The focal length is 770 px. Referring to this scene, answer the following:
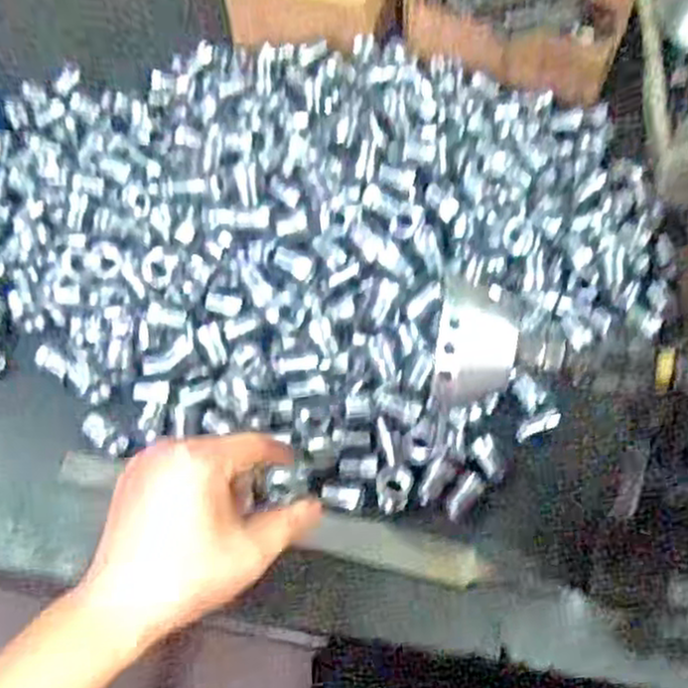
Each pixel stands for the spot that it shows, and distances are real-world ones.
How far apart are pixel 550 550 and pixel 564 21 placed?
455mm

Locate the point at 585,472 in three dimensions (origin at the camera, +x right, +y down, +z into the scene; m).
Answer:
(0.144, 0.077, 0.443)

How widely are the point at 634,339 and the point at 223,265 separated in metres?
0.267

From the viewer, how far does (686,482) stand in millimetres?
431

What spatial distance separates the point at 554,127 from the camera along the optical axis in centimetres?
60.4

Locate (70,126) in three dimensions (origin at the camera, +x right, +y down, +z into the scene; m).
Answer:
(-0.198, -0.152, 0.630)

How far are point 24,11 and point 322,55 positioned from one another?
1.138ft

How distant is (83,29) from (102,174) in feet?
1.119

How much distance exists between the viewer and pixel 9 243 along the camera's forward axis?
0.563m

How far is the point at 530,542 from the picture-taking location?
1.396ft

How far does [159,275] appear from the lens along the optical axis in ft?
1.673

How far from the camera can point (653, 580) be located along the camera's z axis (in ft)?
1.365

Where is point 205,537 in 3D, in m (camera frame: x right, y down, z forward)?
(-0.062, 0.088, 0.341)

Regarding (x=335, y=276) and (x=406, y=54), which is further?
(x=406, y=54)

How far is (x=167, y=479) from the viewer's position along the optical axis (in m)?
0.340

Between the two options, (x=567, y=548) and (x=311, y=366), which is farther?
(x=311, y=366)

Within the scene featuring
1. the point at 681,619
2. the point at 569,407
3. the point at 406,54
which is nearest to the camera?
the point at 681,619

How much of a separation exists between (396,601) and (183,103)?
1.306 feet

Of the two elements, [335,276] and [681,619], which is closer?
[681,619]

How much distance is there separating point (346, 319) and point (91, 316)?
6.54 inches

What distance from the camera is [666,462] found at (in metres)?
0.438

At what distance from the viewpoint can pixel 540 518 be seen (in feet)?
1.416

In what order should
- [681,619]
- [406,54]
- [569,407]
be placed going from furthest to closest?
[406,54], [569,407], [681,619]
